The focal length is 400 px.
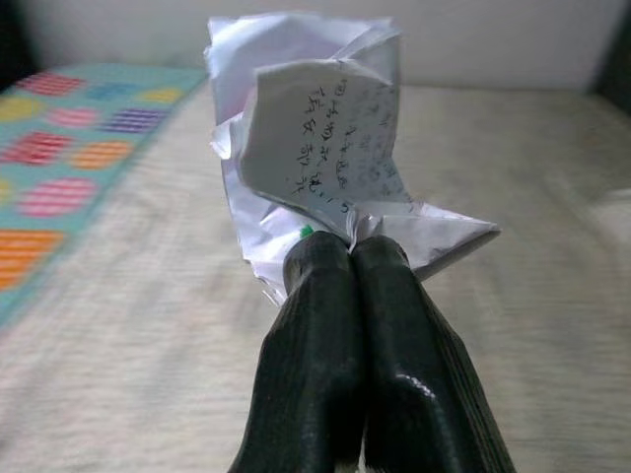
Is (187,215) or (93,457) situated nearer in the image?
(93,457)

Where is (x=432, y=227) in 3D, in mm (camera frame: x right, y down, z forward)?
(37, -2, 124)

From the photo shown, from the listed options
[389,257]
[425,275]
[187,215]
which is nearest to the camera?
[389,257]

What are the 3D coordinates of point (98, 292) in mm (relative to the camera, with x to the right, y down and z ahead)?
(-305, 81, 565)

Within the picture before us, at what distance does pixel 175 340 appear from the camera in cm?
50.2

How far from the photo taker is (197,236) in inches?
25.93

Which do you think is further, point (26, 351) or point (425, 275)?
point (26, 351)

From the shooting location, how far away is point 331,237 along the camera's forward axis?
0.346 feet

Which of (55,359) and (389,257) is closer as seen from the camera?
(389,257)

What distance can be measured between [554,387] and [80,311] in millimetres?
604

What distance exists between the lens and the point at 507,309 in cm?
55.2

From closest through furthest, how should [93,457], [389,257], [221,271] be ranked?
[389,257] < [93,457] < [221,271]

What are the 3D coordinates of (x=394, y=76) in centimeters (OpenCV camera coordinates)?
(2.8, -5.6, 14.0)

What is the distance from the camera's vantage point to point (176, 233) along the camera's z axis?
66.6cm

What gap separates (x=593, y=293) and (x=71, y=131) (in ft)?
3.58

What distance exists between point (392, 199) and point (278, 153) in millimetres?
47

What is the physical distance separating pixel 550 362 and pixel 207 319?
1.430 ft

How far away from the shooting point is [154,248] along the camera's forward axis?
636 millimetres

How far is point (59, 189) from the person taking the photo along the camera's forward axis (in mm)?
765

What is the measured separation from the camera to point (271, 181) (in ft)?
0.39

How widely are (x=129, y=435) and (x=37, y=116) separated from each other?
2.980 ft

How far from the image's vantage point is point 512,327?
528 millimetres

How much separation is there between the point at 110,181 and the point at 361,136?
78.0 cm
